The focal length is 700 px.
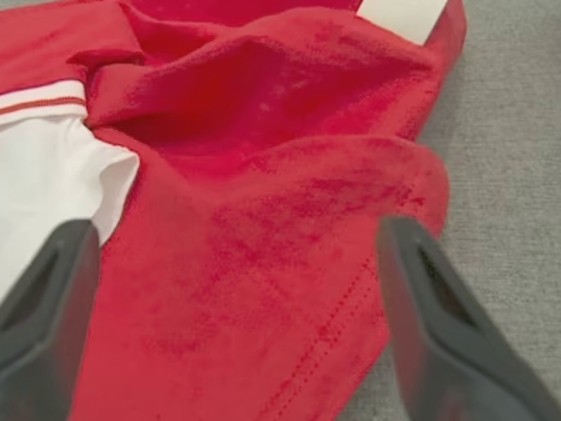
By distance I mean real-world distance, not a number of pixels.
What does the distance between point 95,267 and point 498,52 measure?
0.271 m

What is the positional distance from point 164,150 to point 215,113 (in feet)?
0.079

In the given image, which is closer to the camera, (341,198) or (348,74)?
(341,198)

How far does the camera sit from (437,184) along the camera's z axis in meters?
0.226

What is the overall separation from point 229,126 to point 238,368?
0.101m

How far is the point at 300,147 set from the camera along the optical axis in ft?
0.746

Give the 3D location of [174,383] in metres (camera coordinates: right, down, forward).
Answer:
(-0.030, 0.048, 0.193)

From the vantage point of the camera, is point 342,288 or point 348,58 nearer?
point 342,288

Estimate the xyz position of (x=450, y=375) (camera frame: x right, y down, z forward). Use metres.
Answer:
(0.019, 0.019, 0.084)

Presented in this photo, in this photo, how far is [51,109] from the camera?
25.4cm

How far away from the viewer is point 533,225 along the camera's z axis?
0.248 m

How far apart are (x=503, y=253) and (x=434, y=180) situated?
0.038 m

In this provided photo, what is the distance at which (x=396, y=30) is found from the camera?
0.244 m

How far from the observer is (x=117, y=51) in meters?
0.277

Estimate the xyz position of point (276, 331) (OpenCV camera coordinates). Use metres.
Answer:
(-0.002, 0.034, 0.198)

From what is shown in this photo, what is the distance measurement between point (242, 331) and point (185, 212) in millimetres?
41

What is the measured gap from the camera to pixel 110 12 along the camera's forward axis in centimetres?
30.5

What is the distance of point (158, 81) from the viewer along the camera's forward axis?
9.74 inches

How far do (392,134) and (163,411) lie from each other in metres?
0.113

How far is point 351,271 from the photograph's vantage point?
206mm

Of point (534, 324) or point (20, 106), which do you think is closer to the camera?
point (534, 324)
